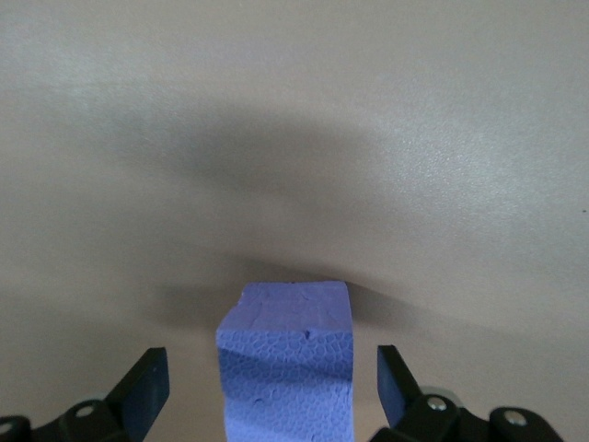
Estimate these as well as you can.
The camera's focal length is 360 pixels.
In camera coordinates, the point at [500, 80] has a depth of 7 inches.
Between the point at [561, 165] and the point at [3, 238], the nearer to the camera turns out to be the point at [561, 165].
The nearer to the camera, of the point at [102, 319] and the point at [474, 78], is the point at [474, 78].
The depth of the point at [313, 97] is 7 inches.
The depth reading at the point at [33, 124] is 8 inches.
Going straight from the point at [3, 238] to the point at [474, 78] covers 11 inches.
